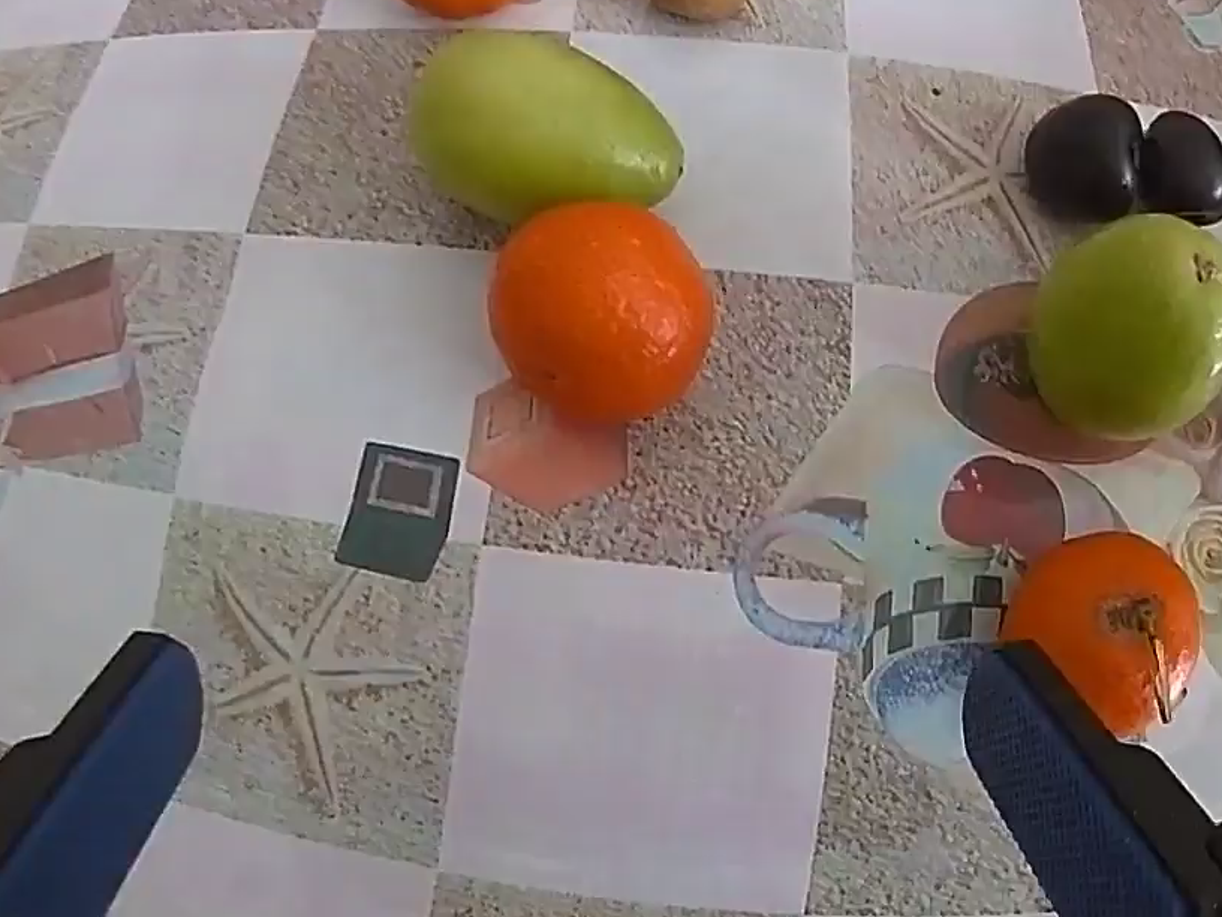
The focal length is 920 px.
the on-screen vertical direction for getting the green mango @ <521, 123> to the green pear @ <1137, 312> is down
The side of the image the green mango must move toward to reach the green pear is the right.
Along the image's vertical axis, the green mango is displaced from the orange @ <604, 312> in this direction: up.
Relative to the orange @ <604, 312>, the green pear is on the right in the image.
